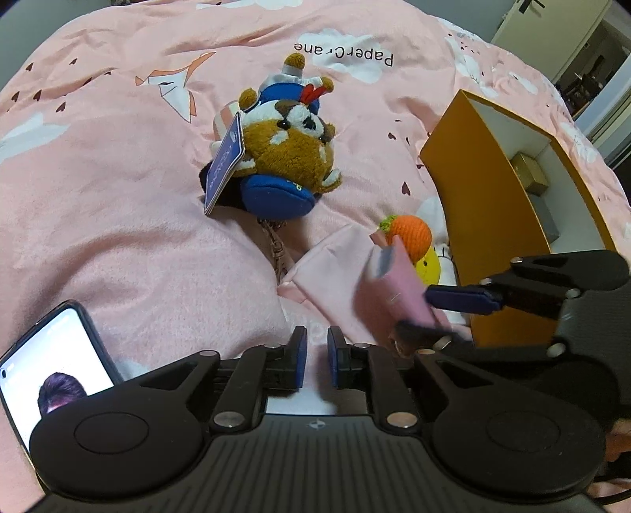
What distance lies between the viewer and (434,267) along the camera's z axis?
27.3cm

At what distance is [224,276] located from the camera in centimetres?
14.0

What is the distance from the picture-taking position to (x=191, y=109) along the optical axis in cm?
27.4

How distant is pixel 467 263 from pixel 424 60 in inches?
15.26

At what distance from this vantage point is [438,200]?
302 mm

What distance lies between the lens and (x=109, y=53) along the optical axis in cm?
25.5

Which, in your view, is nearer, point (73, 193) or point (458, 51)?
point (73, 193)

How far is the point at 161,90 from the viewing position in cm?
26.3

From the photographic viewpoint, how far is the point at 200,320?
122mm

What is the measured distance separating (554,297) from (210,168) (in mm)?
229

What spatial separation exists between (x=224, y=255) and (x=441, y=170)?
0.268 m

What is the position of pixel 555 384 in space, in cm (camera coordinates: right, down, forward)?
(9.6, 4.9, 8.2)

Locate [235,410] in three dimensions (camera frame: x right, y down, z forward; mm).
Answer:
(-19, 35, 62)

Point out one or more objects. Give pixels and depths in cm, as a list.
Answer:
- orange box [481,205]: 24.4 cm
- brown plush toy [292,154]: 15.9 cm

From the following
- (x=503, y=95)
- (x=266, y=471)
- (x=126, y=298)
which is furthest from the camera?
(x=503, y=95)

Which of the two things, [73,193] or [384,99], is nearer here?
[73,193]

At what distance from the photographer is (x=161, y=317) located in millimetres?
116

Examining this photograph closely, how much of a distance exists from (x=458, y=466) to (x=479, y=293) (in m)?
0.145
